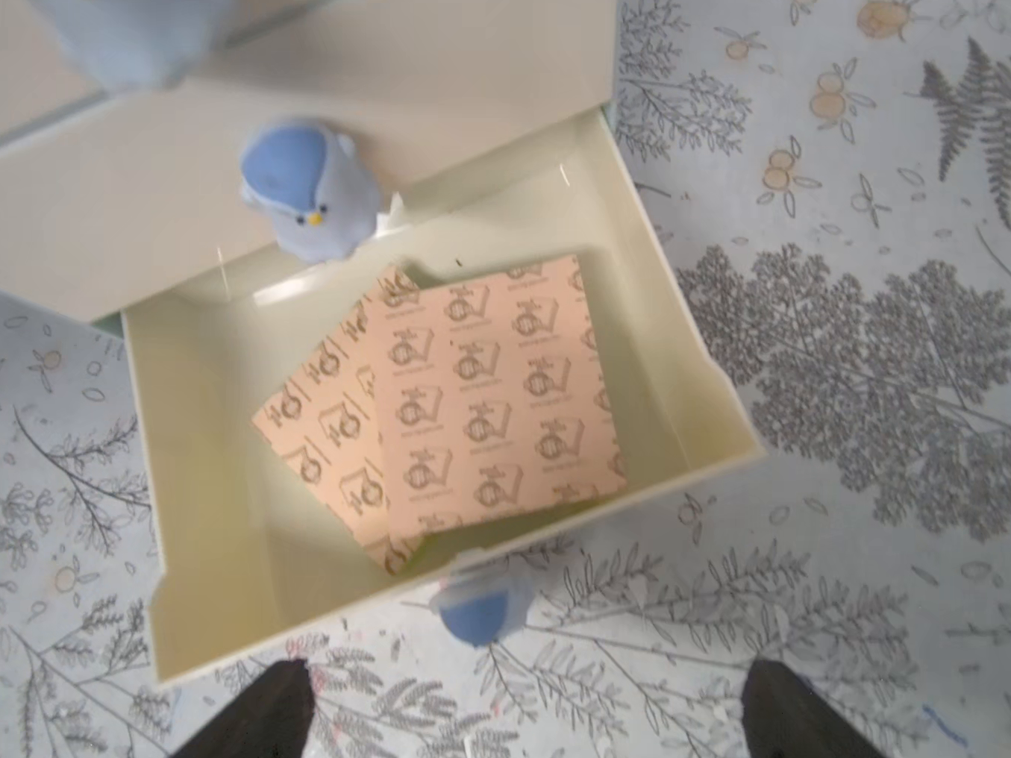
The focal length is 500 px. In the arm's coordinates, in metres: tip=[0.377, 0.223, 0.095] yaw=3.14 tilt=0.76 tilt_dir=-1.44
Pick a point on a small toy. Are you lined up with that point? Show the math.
Small toy: at (312, 183)
Going straight down, the gripper lands at: (558, 632)
Offset right in the picture ≈ -0.047 m
Offset up in the picture ≈ 0.096 m
Picture right, in the arm's axes = (cos(yaw), sin(yaw)) = (cos(3.14), sin(3.14)) = (-1.000, 0.002)
Picture up, in the arm's axes = (-sin(yaw), cos(yaw)) = (-0.002, -1.000)
Move = offset right * picture right + offset up * picture up = -0.047 * (-1.000, 0.002) + 0.096 * (-0.002, -1.000) = (0.047, -0.096) m
Target = tip + move = (0.377, 0.223) + (0.047, -0.096) = (0.424, 0.127) m
Distance to move = sqrt(0.047^2 + (-0.096)^2) = 0.107 m
Lined up (within 0.02 m)? 0.107 >= 0.02, so no
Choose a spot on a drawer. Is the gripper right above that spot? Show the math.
Drawer: at (267, 565)
Going straight down, the gripper lands at: (558, 632)
Offset right in the picture ≈ -0.108 m
Offset up in the picture ≈ 0.019 m
Picture right, in the arm's axes = (cos(yaw), sin(yaw)) = (cos(3.14), sin(3.14)) = (-1.000, 0.002)
Picture up, in the arm's axes = (-sin(yaw), cos(yaw)) = (-0.002, -1.000)
Move = offset right * picture right + offset up * picture up = -0.108 * (-1.000, 0.002) + 0.019 * (-0.002, -1.000) = (0.108, -0.019) m
Target = tip + move = (0.377, 0.223) + (0.108, -0.019) = (0.485, 0.204) m
Distance to move = sqrt(0.108^2 + (-0.019)^2) = 0.110 m
Lined up (within 0.02 m)? 0.110 >= 0.02, so no
